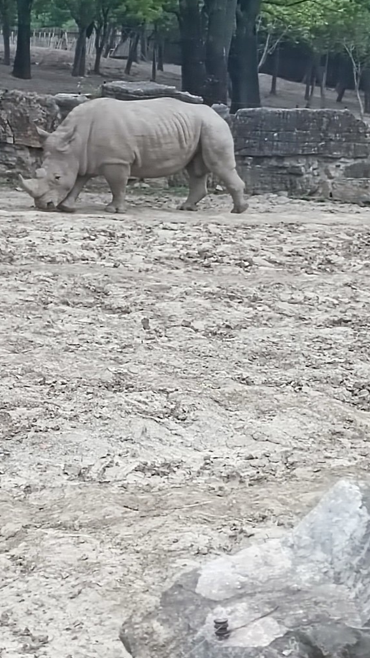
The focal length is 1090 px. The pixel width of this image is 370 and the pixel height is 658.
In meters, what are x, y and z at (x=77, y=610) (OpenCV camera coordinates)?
(-0.41, 1.07, 4.15)

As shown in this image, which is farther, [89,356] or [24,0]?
[24,0]

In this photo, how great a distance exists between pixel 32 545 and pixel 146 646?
82.8 inches

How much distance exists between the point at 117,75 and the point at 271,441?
107ft

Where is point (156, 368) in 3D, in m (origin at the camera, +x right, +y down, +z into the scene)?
(-0.18, 0.25, 6.96)

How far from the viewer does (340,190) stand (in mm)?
14518

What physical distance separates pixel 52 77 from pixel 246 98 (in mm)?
10029

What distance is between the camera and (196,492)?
17.6ft

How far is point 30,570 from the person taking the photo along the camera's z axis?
448 cm

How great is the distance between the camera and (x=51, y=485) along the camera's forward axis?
5386 mm

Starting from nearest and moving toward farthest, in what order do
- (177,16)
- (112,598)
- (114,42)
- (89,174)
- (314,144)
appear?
(112,598) → (89,174) → (314,144) → (177,16) → (114,42)

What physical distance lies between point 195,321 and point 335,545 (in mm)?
5070

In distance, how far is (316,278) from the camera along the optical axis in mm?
9175

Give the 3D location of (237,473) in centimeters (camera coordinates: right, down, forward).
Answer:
(27, 74, 561)

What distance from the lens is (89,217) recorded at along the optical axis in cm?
1146

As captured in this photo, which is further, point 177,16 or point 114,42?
point 114,42

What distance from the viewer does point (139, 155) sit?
12.3 m

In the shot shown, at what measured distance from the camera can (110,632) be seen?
3996 mm

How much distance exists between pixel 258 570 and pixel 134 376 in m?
4.03

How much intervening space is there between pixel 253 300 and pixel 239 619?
233 inches

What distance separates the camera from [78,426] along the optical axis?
237 inches

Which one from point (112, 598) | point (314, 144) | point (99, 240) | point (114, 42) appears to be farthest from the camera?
point (114, 42)

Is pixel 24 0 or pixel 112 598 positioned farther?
pixel 24 0
